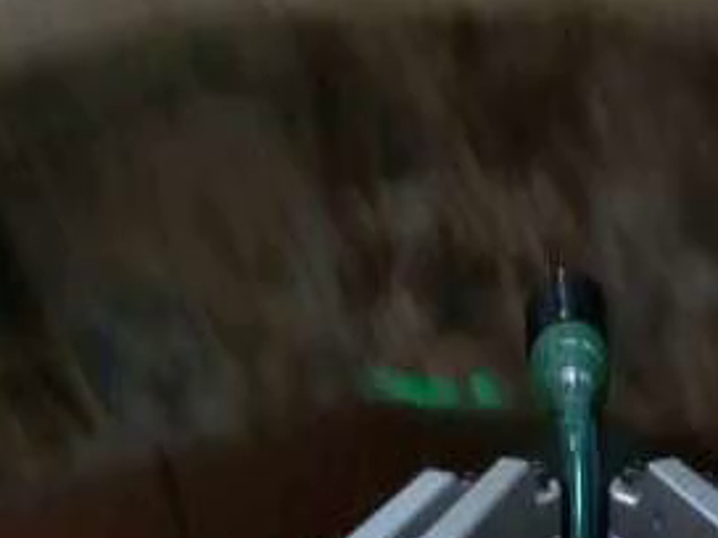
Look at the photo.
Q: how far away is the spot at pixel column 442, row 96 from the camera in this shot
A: About 38.3cm.
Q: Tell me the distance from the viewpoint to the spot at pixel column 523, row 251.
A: About 39.8cm.
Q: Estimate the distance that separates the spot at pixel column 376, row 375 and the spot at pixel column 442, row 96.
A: About 13.0cm.
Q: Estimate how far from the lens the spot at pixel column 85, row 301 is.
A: About 44.5cm.
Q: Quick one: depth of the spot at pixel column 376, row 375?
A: About 46.2cm.
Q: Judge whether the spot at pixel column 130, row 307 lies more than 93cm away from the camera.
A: No.
